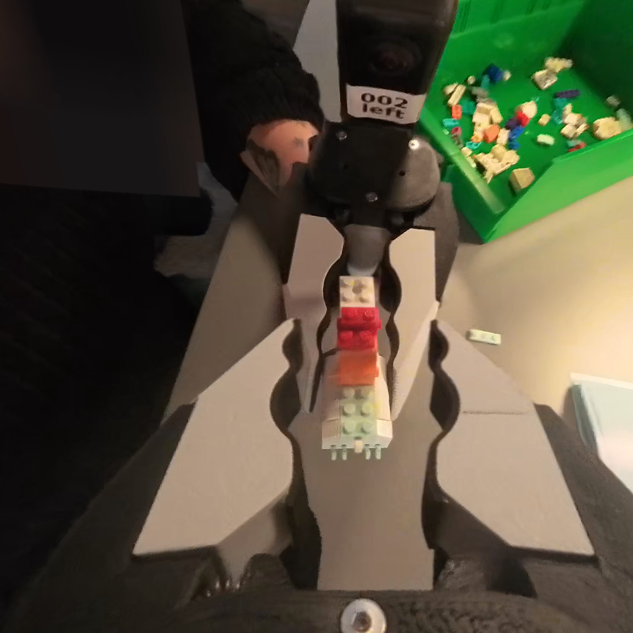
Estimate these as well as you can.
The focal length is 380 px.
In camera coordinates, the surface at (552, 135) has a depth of 402 mm.
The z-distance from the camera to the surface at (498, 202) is 294 mm.
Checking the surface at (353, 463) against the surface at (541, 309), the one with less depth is the surface at (353, 463).
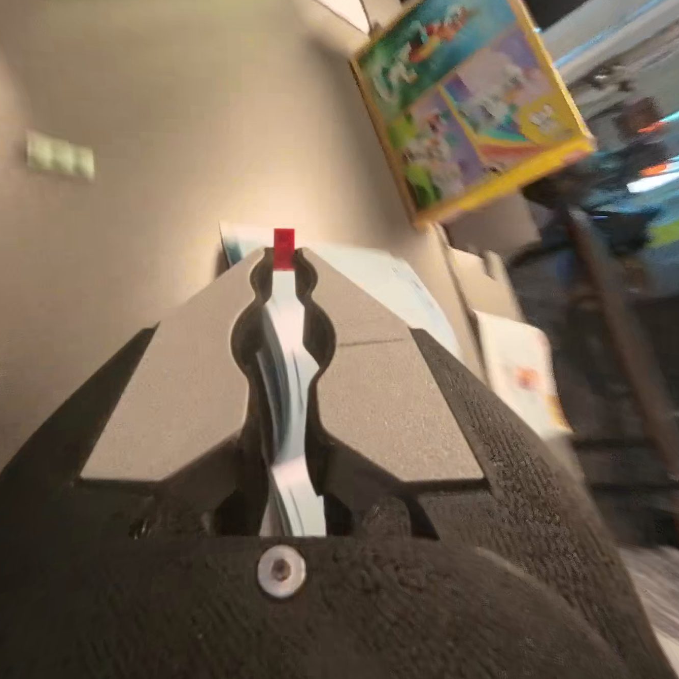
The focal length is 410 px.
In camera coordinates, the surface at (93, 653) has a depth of 45 mm.
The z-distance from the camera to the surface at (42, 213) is 133 mm.
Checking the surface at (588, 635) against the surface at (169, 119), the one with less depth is the surface at (588, 635).
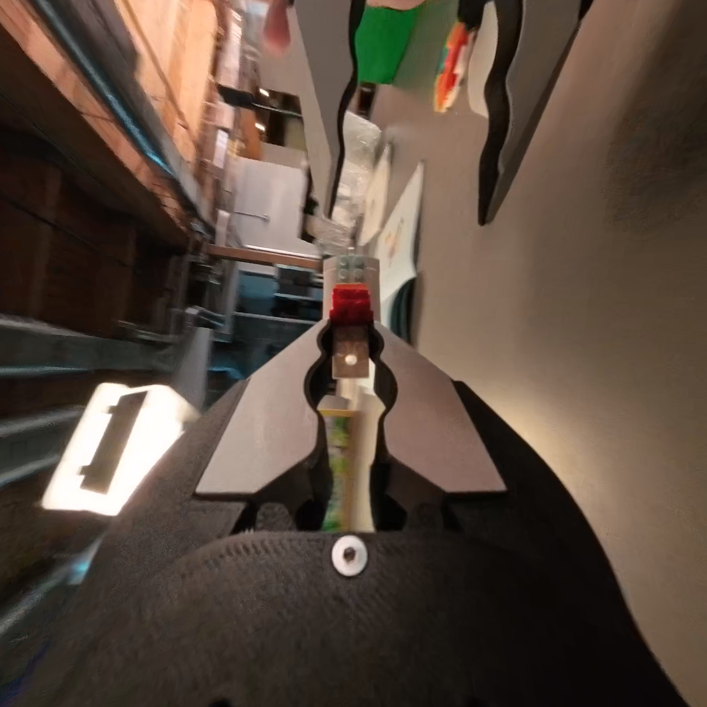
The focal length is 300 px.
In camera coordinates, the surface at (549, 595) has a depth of 46 mm.
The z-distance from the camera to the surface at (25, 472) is 2176 mm.
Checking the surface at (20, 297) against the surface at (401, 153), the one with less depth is the surface at (401, 153).
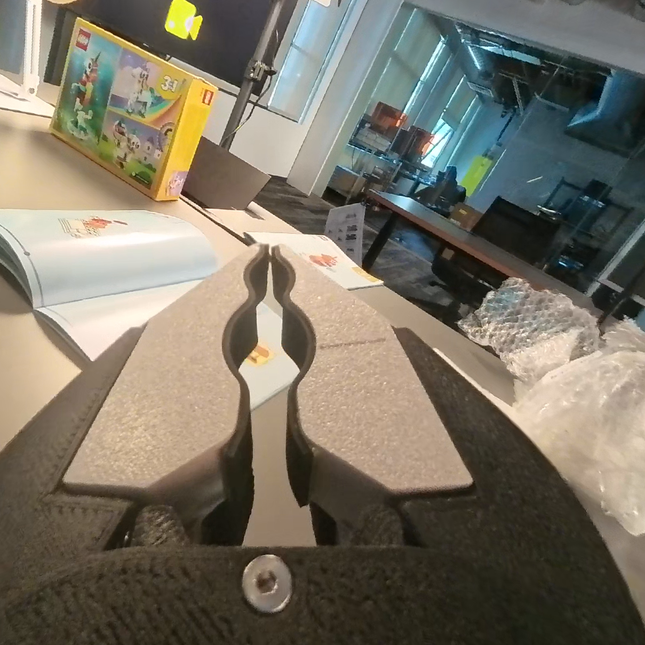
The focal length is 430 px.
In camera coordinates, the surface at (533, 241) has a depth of 3013 mm.
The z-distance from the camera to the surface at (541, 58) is 5013 mm.
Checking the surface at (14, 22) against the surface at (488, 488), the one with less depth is the surface at (488, 488).
